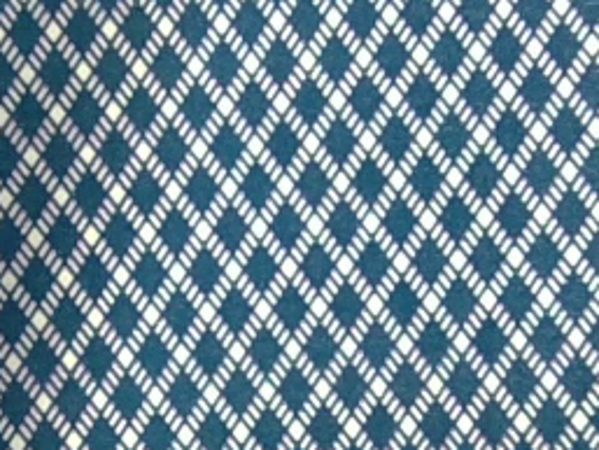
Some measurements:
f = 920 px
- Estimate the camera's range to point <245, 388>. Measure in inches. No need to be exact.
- I'd say 3 in.
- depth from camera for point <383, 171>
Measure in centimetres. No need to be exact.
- 7 cm from the camera.
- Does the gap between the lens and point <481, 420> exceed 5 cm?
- yep
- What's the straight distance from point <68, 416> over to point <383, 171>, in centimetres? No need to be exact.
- Looks like 3 cm.
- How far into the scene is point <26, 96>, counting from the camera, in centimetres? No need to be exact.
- It's about 7 cm away.
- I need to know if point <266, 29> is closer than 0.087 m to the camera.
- yep
